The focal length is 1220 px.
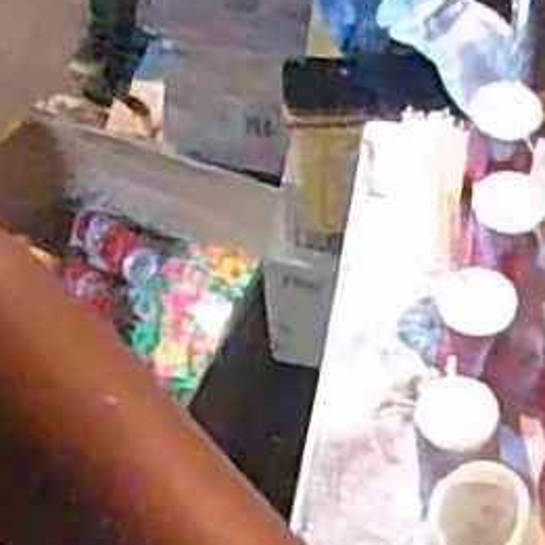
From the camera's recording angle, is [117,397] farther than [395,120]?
No

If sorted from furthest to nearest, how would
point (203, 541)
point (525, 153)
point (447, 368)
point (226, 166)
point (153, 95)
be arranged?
point (153, 95)
point (226, 166)
point (525, 153)
point (447, 368)
point (203, 541)

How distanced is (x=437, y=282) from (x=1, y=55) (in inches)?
59.73

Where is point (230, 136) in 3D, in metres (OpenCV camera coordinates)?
(-0.050, -0.163, 1.480)

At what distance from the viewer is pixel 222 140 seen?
149.1 centimetres

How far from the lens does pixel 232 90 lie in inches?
55.52

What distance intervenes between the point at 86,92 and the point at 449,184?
105.2 centimetres

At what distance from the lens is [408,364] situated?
0.85 metres

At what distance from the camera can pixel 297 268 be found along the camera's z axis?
128.6 centimetres

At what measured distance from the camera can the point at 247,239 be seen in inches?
62.71

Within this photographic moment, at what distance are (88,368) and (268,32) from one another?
904mm

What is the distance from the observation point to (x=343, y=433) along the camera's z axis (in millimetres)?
847

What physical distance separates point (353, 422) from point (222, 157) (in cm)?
71.6

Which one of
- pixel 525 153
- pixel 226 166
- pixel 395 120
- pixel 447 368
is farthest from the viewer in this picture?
pixel 226 166

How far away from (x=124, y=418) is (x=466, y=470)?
1.203 feet

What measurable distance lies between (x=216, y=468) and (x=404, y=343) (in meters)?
0.48

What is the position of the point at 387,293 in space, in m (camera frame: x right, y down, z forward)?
(0.083, 0.015, 0.878)

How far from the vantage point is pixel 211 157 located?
1.52 metres

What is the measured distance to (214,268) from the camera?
1.61 m

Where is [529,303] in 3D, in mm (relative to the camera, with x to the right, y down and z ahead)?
(180, 22, 856)

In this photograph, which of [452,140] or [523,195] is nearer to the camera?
[523,195]

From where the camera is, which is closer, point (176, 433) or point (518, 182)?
point (176, 433)

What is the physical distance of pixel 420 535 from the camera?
0.73m
